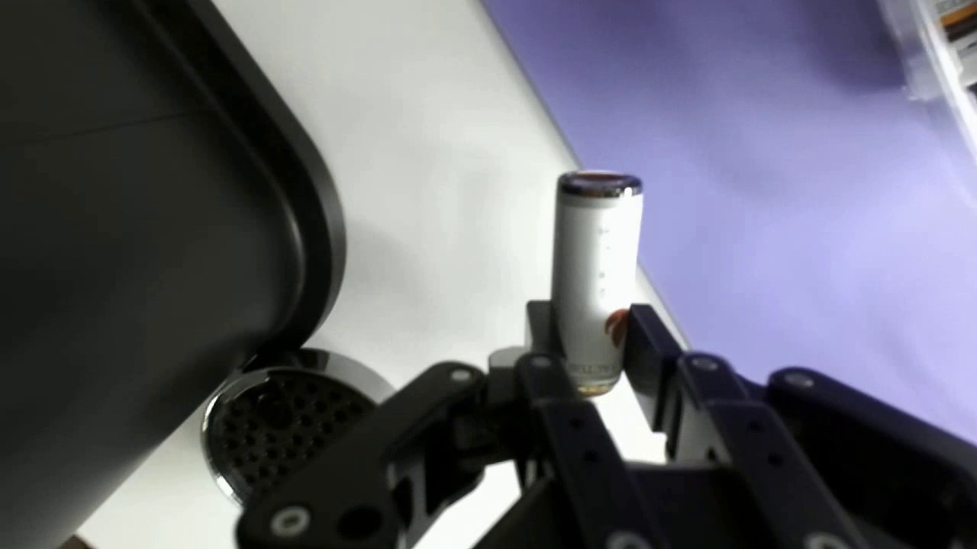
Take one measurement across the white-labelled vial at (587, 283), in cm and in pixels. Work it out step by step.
Physical size ~ 2.2 cm
Opposite edges: (552, 281), (634, 286)
Size in pixels = sqrt((634 - 552)**2 + (286 - 281)**2) = 82 px
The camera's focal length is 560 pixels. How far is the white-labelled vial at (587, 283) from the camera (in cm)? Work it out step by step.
Distance = focal length * physical size / size in pixels = 560 * 2.2 / 82 = 15.0 cm
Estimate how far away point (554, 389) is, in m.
0.116
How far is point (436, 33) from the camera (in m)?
0.186
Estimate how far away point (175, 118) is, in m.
0.175
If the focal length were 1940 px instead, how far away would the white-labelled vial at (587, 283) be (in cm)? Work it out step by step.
Distance = focal length * physical size / size in pixels = 1940 * 2.2 / 82 = 52.0 cm
